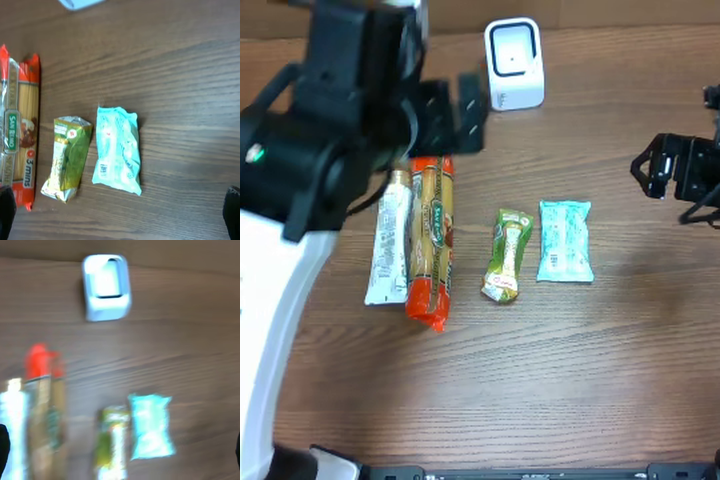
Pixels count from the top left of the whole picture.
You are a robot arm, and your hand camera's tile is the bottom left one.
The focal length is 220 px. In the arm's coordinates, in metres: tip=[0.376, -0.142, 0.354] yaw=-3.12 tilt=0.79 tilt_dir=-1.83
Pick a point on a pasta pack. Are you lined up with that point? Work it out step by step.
Pasta pack: pixel (44, 407)
Going straight down, the gripper lands at: (70, 429)
Offset right in the image ≈ -0.050 m
Offset up in the image ≈ 0.038 m
Image right, in the arm's axes = (cos(yaw), sin(yaw)) = (cos(-3.12), sin(-3.12)) = (-1.000, -0.022)
Image up, in the arm's axes = (-sin(yaw), cos(yaw)) = (0.022, -1.000)
Move = offset right × image right + offset up × image up = -0.050 × (-1.000, -0.022) + 0.038 × (0.022, -1.000) = (0.051, -0.037) m
Target = tip + move = (0.376, -0.142) + (0.051, -0.037) = (0.427, -0.179) m
Length of the move = √(0.051² + (-0.037)²) = 0.063 m
Lined up (within 0.02 m)? 0.063 ≥ 0.02, so no
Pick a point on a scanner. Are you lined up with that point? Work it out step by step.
Scanner: pixel (105, 279)
Going straight down, the gripper lands at: (70, 429)
Offset right in the image ≈ 0.048 m
Offset up in the image ≈ 0.307 m
Image right, in the arm's axes = (cos(yaw), sin(yaw)) = (cos(-3.12), sin(-3.12)) = (-1.000, -0.022)
Image up, in the arm's axes = (-sin(yaw), cos(yaw)) = (0.022, -1.000)
Move = offset right × image right + offset up × image up = 0.048 × (-1.000, -0.022) + 0.307 × (0.022, -1.000) = (-0.041, -0.308) m
Target = tip + move = (0.376, -0.142) + (-0.041, -0.308) = (0.335, -0.450) m
Length of the move = √((-0.041)² + (-0.308)²) = 0.311 m
Lined up (within 0.02 m)? 0.311 ≥ 0.02, so no
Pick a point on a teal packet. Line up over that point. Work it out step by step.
Teal packet: pixel (151, 426)
Going straight down, the gripper lands at: (70, 429)
Offset right in the image ≈ 0.163 m
Offset up in the image ≈ 0.005 m
Image right, in the arm's axes = (cos(yaw), sin(yaw)) = (cos(-3.12), sin(-3.12)) = (-1.000, -0.022)
Image up, in the arm's axes = (-sin(yaw), cos(yaw)) = (0.022, -1.000)
Move = offset right × image right + offset up × image up = 0.163 × (-1.000, -0.022) + 0.005 × (0.022, -1.000) = (-0.163, -0.009) m
Target = tip + move = (0.376, -0.142) + (-0.163, -0.009) = (0.213, -0.151) m
Length of the move = √((-0.163)² + (-0.009)²) = 0.163 m
Lined up already (within 0.02 m)? 0.163 ≥ 0.02, so no
